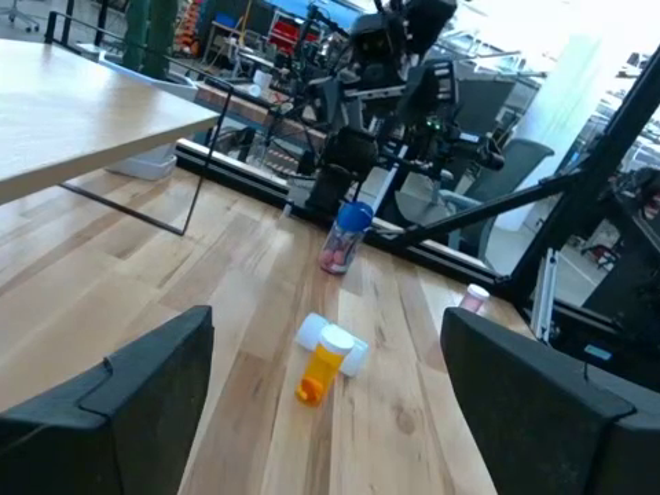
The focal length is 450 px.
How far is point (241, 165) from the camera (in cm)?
79.6
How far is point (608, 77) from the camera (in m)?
3.48
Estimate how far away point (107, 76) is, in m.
0.41
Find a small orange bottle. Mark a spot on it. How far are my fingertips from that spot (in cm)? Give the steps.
Where the fingertips would meet: at (338, 329), depth ≈ 11.0 cm
Small orange bottle: at (336, 344), depth ≈ 32.8 cm
Forward = object depth − fingertip depth = 32.8 − 11.0 = 21.8 cm
Right of the fingertips ≈ 1.8 cm
Down from the fingertips ≈ 4.9 cm
Distance = √(forward² + right² + down²) = √(21.8² + 1.8² + 4.9²) = 22.4 cm
